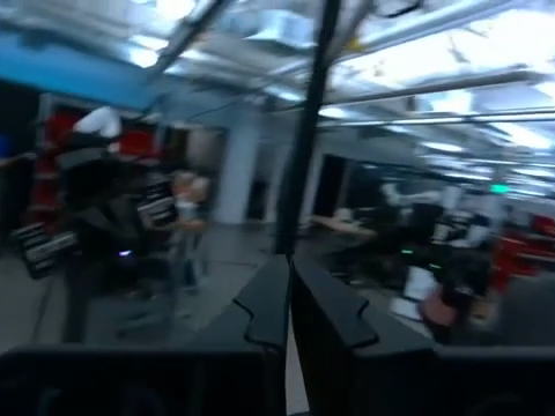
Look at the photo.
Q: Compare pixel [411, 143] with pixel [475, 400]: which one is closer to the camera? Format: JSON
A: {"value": "pixel [475, 400]"}
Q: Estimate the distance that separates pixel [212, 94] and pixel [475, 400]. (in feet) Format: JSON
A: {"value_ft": 16.1}
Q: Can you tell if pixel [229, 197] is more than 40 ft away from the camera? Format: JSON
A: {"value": false}
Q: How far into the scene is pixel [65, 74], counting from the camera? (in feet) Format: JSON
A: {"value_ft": 12.6}
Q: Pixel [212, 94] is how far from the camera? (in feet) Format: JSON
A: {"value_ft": 15.3}
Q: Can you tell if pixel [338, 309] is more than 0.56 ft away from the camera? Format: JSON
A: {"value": false}
